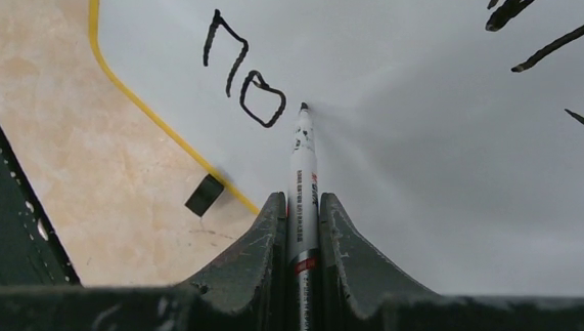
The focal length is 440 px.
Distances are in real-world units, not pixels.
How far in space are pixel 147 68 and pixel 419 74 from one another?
0.156 meters

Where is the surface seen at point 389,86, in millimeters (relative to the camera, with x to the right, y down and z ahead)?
(36, -29, 158)

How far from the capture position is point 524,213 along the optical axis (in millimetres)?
159

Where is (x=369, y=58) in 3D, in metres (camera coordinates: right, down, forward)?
(0.028, -0.038, 0.156)

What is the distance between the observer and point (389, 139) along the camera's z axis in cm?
17.3

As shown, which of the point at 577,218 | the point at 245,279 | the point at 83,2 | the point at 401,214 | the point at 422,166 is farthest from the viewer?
the point at 83,2

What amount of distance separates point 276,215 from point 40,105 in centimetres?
25.6

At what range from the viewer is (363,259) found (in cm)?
8.7

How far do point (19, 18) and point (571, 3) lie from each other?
32.1cm

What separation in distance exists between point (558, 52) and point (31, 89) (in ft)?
1.017

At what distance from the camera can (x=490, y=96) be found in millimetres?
138

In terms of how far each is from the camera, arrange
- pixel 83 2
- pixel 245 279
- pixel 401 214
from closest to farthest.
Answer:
pixel 245 279, pixel 401 214, pixel 83 2

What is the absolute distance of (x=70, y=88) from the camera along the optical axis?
29.9 cm

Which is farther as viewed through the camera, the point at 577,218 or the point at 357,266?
the point at 577,218

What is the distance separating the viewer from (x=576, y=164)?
13.5 cm

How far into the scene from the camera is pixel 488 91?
137 millimetres

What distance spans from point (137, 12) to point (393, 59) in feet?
0.437

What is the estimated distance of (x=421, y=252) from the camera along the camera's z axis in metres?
0.206

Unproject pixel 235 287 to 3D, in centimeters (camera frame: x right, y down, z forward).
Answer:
(-0.9, 2.0, 7.3)

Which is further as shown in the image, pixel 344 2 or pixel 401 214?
pixel 401 214

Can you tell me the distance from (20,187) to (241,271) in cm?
28.5

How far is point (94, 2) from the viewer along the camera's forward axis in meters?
0.231

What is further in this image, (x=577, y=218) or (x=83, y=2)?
(x=83, y=2)
